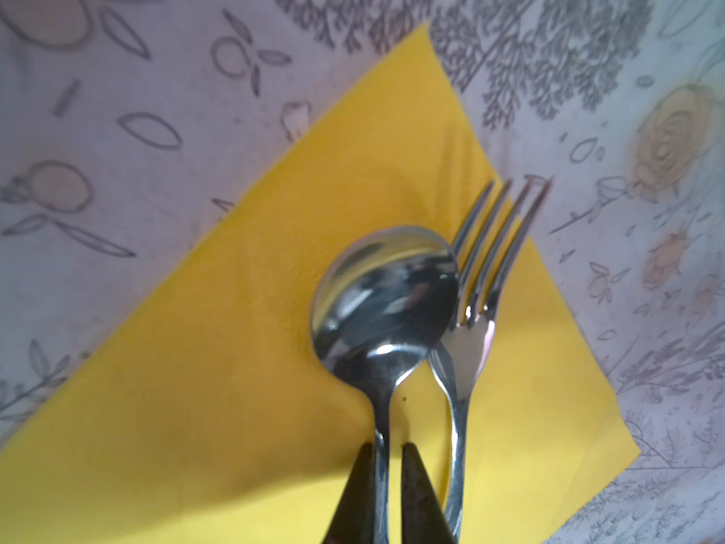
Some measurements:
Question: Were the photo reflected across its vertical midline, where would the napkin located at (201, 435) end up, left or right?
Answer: right

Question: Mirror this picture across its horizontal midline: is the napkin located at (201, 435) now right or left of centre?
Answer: left

